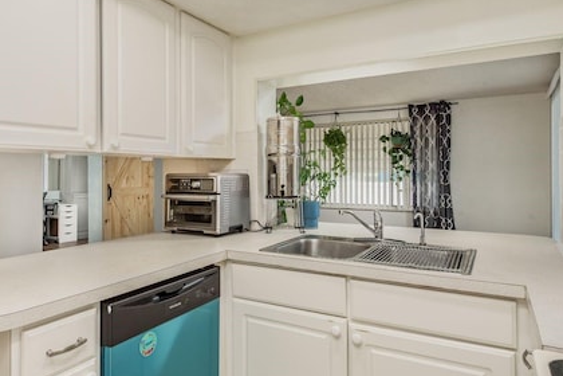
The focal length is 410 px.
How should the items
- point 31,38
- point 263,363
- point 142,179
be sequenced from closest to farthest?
point 31,38
point 263,363
point 142,179

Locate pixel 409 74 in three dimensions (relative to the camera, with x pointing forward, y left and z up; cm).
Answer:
(419, -127, 114)

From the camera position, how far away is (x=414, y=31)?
2072 millimetres

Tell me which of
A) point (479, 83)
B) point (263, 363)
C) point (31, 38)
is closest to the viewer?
point (31, 38)

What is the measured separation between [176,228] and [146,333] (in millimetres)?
957

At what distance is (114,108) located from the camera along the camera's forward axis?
1.74 meters

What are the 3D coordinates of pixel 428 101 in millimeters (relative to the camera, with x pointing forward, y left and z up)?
(5778, -1992, 1198)

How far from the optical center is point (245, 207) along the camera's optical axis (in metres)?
2.43

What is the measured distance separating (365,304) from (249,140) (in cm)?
130

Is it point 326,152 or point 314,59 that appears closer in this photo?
point 314,59

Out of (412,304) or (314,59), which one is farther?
(314,59)

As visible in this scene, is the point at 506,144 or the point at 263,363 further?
the point at 506,144

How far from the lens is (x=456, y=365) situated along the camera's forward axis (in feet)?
4.82

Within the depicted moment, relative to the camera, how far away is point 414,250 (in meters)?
2.01

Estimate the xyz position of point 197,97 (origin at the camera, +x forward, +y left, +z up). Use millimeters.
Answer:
(2247, 476, 510)

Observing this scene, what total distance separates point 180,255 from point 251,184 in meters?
0.92

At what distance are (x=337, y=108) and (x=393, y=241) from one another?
435 cm

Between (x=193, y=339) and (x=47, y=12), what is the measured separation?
4.50 feet

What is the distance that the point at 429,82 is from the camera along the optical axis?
15.2 feet

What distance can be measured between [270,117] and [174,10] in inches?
32.1

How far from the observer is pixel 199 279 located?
167 centimetres

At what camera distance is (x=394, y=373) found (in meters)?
1.56

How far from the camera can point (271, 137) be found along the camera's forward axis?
2398 millimetres
